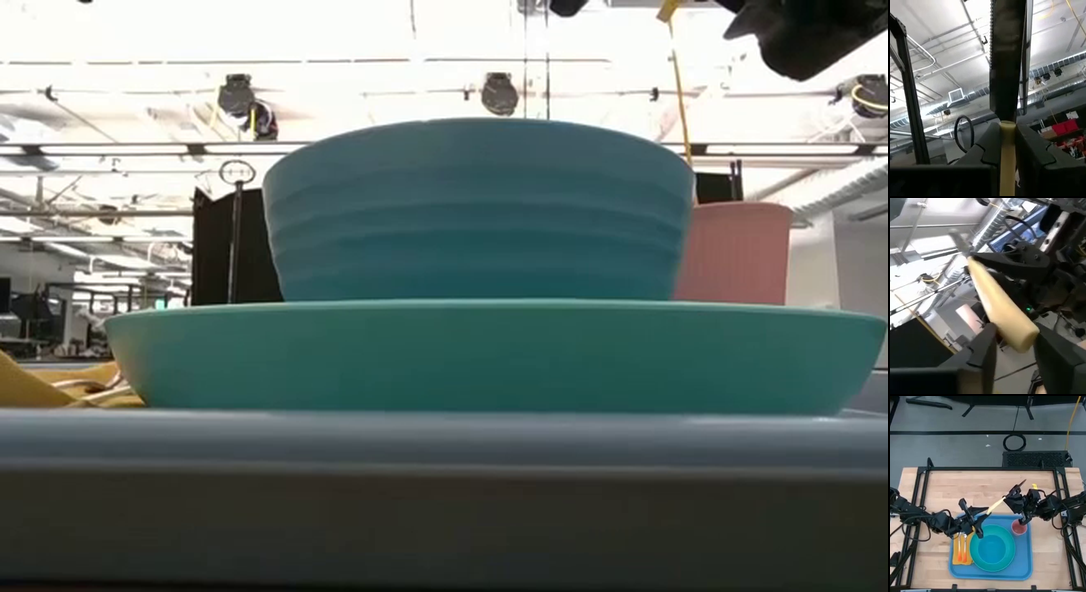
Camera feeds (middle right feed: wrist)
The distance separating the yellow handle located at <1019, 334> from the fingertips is 1.9 centimeters.
